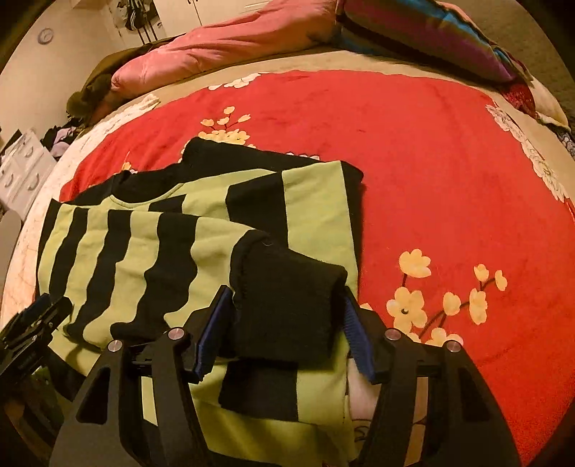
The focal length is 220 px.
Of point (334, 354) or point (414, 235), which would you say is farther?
point (414, 235)

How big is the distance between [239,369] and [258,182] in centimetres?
12.7

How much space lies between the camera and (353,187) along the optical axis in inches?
5.93

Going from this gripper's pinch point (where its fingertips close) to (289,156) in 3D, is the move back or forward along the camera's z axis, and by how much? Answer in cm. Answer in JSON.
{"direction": "forward", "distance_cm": 5.2}

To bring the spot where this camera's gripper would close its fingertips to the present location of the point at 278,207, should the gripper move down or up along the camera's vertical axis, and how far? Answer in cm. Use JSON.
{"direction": "up", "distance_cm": 5.6}

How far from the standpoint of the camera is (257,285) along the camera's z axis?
0.349 ft

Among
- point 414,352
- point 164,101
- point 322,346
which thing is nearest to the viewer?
point 414,352

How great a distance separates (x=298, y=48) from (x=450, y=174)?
0.597 m

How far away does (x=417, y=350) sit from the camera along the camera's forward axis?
0.204 ft

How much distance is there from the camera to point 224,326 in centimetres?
9.5

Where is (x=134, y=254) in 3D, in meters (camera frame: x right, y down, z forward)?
(-0.126, 0.016, 0.153)

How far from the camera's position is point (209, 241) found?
0.436 feet

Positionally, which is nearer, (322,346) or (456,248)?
(322,346)

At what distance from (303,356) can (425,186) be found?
0.519ft

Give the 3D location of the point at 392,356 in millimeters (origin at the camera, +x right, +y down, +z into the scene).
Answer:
(38, 42, 63)

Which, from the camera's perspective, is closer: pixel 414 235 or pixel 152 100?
pixel 414 235

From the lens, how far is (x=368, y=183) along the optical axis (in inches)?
6.50

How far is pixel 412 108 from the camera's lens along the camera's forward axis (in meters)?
0.216

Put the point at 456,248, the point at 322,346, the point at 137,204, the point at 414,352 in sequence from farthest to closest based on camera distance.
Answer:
the point at 137,204 > the point at 456,248 > the point at 322,346 > the point at 414,352

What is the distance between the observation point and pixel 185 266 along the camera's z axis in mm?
141

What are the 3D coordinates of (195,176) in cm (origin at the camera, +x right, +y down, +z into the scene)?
(-8.6, -5.6, 19.2)

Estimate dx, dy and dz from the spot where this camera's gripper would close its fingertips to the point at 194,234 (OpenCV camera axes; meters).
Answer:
(-0.062, -0.037, 0.011)

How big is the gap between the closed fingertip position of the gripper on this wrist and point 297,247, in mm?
31

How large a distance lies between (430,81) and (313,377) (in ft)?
1.543

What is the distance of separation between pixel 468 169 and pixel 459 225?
7.8 cm

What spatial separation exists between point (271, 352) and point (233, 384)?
0.031m

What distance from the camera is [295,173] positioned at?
0.157 meters
